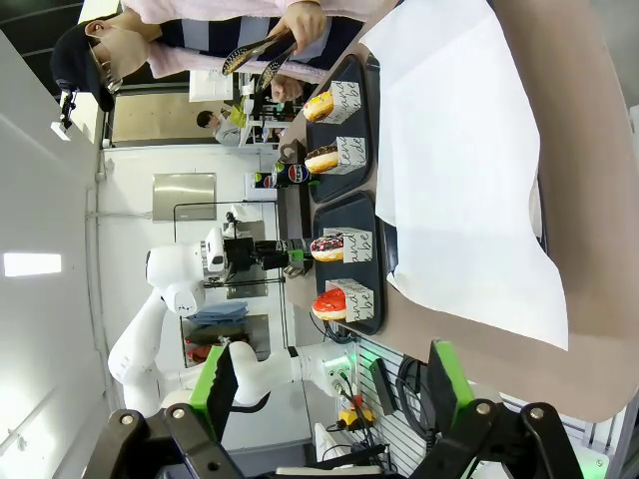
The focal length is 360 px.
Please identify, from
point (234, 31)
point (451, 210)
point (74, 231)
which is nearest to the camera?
point (451, 210)

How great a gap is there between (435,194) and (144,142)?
3.720m

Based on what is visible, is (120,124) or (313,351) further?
(120,124)

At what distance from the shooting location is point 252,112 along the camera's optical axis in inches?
104.41

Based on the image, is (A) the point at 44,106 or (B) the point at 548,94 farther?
(A) the point at 44,106

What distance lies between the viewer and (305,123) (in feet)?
3.124

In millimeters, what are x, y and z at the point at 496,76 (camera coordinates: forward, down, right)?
(316, -177, 183)

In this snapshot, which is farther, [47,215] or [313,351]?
[47,215]

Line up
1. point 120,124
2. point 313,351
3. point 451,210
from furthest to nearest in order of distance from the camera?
point 120,124 > point 313,351 > point 451,210

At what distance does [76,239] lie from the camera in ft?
9.077

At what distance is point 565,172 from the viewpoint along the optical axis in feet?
0.893

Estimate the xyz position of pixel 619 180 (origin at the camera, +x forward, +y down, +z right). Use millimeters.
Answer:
(219, -54, 245)

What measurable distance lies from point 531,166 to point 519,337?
178 mm

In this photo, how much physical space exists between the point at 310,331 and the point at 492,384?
2.951m

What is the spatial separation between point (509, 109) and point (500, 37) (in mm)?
76

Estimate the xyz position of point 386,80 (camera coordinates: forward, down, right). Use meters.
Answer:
(0.505, -0.253, 0.101)

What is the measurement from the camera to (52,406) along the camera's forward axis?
1.998 metres

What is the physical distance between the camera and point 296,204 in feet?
3.353

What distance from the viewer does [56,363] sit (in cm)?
219.4

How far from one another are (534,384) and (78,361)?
333.1cm

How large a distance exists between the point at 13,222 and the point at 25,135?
0.663 m

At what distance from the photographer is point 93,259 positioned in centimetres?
304.6

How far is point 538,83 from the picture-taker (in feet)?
0.930
